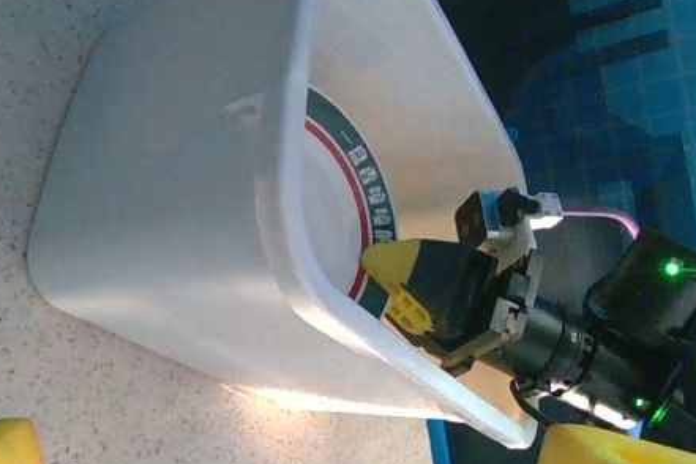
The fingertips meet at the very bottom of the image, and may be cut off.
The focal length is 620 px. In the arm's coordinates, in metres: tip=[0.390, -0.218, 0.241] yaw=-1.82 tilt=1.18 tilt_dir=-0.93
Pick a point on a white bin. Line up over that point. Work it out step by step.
White bin: at (172, 240)
Where the gripper would land: left of the picture
Offset right in the picture ≈ 0.080 m
Offset up in the picture ≈ 0.075 m
Picture right, in the arm's axes = (cos(yaw), sin(yaw)) = (cos(-1.82), sin(-1.82)) = (-0.247, -0.969)
Picture up, in the arm's axes = (-sin(yaw), cos(yaw)) = (0.969, -0.247)
Move = offset right × picture right + offset up × picture up = 0.080 × (-0.247, -0.969) + 0.075 × (0.969, -0.247) = (0.053, -0.096) m
Target = tip + move = (0.390, -0.218) + (0.053, -0.096) = (0.443, -0.314) m
Distance to move = √(0.053² + (-0.096)²) = 0.110 m
Lined up already (within 0.02 m)? 0.110 ≥ 0.02, so no
